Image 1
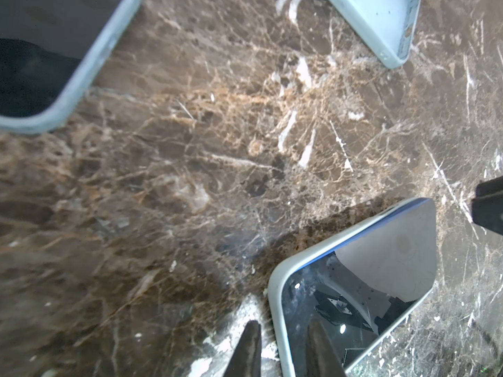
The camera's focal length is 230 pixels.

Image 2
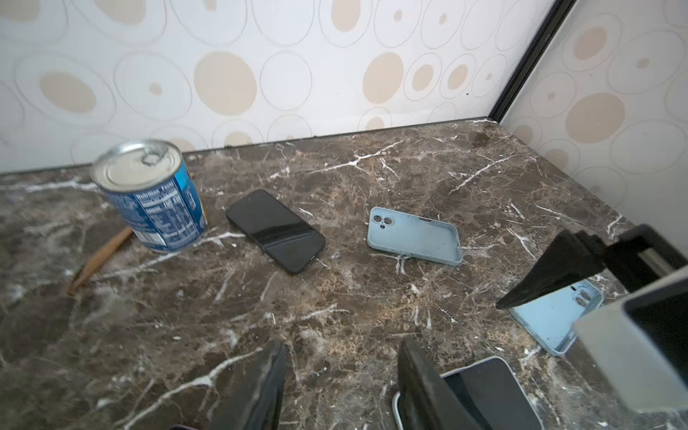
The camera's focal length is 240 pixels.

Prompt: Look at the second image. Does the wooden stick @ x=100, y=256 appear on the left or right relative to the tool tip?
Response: Left, I think.

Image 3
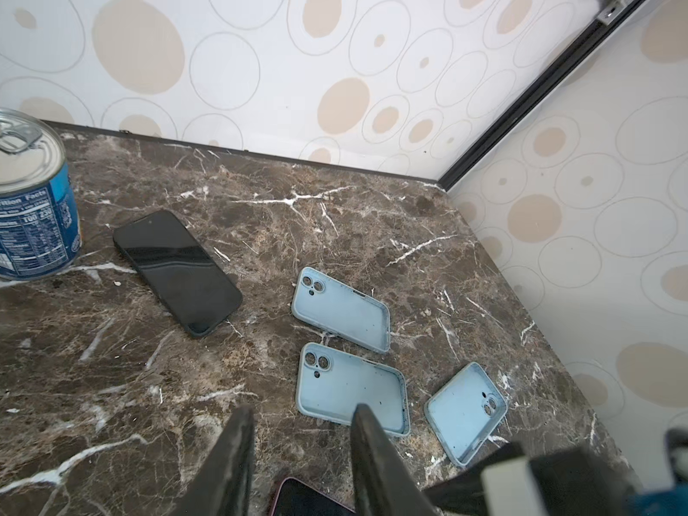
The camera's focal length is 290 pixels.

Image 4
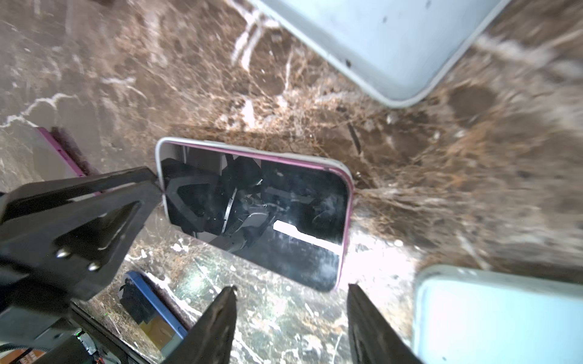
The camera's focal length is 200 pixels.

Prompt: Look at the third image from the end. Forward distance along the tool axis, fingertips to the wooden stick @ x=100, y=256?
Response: 195 mm from the fingertips.

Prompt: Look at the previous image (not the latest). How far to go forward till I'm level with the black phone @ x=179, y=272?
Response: Close to 226 mm.

